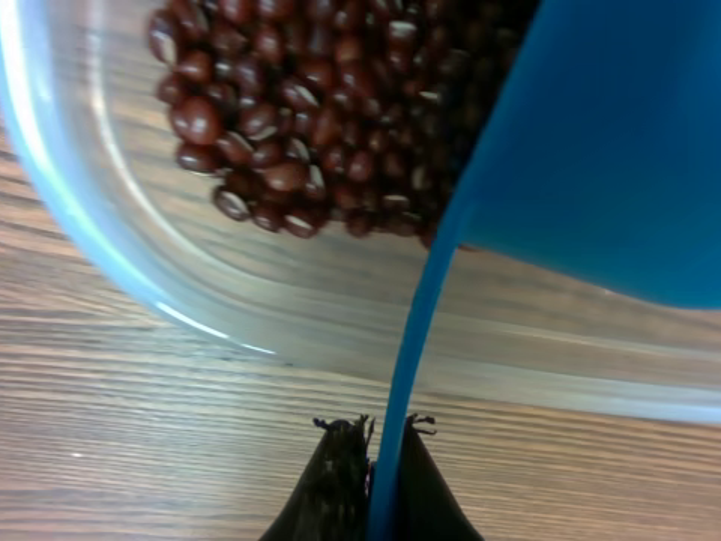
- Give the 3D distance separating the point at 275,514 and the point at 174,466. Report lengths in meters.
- 0.049 meters
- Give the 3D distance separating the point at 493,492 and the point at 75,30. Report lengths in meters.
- 0.220 meters
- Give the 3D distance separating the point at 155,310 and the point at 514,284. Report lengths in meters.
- 0.120 meters
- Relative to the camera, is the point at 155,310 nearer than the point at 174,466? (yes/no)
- Yes
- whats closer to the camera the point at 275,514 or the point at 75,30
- The point at 75,30
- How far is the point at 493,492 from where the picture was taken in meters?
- 0.208 meters
